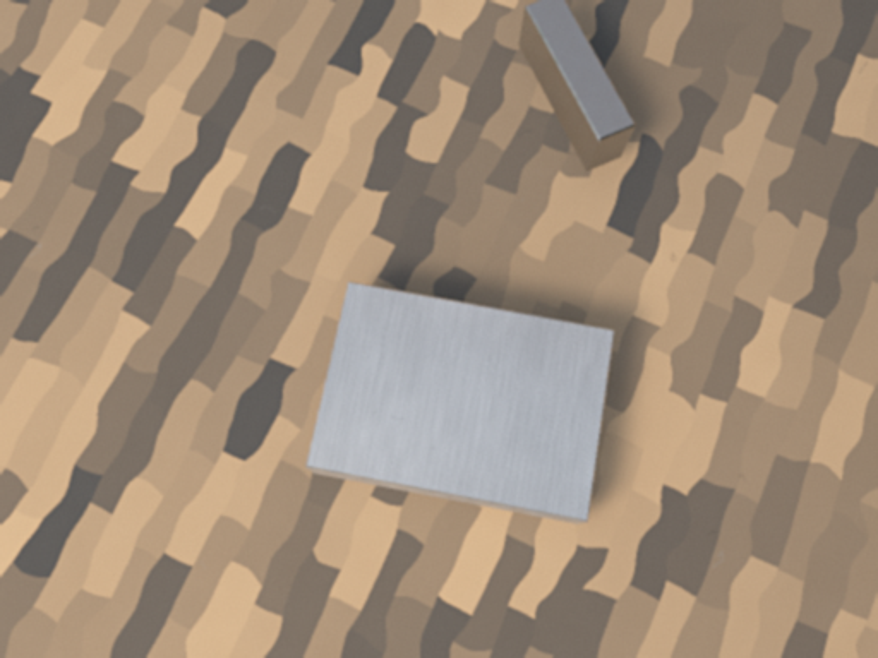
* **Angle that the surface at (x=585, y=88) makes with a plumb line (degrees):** 89°
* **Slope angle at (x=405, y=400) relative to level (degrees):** 0°
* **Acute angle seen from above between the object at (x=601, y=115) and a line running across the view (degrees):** 66°
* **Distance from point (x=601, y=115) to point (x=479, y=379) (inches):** 5 inches
